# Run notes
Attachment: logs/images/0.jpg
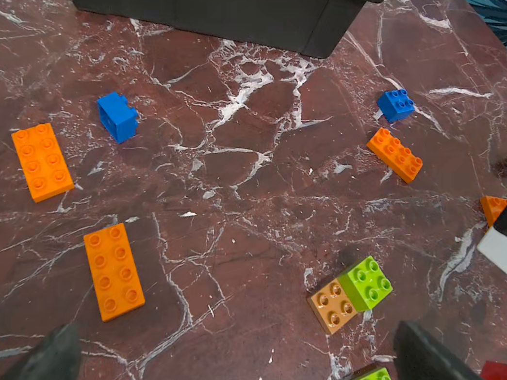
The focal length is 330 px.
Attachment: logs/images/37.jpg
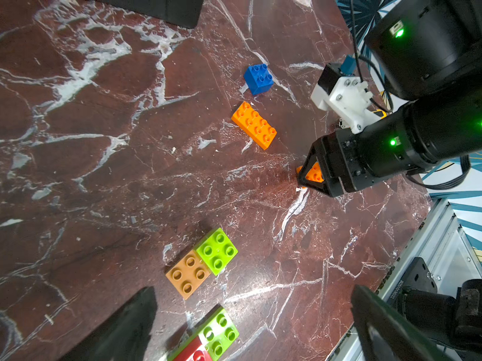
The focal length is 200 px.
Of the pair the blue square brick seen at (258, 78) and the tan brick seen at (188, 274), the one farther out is the blue square brick.
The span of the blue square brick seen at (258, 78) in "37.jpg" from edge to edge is 4 centimeters.
